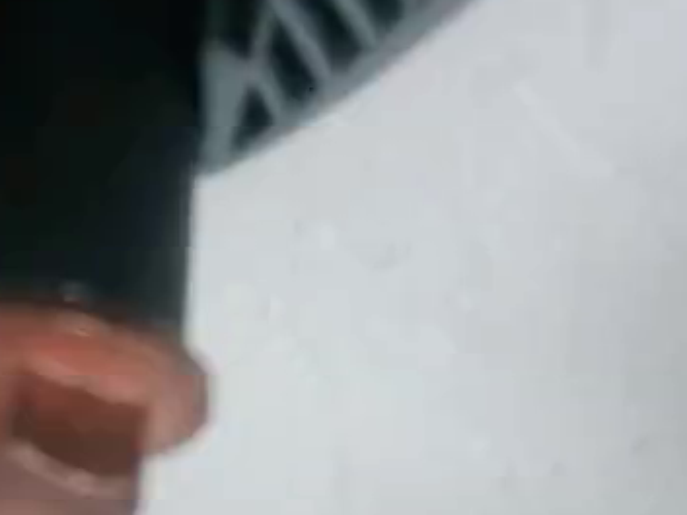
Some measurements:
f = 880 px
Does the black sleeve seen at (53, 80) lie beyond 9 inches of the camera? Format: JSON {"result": false}
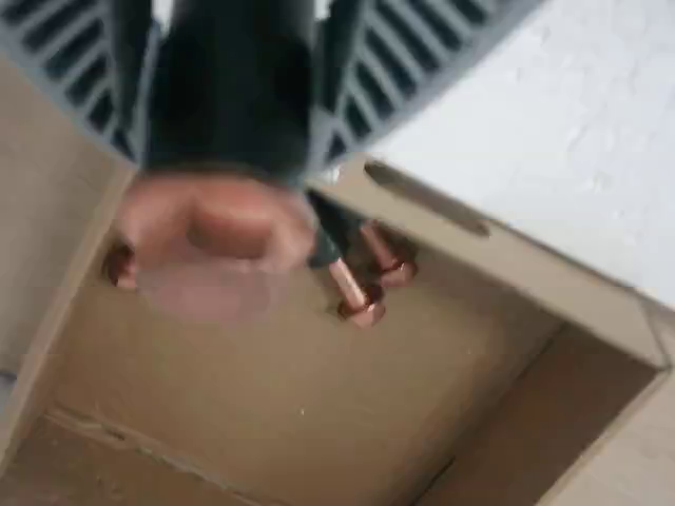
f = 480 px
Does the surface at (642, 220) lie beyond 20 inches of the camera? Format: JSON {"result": false}
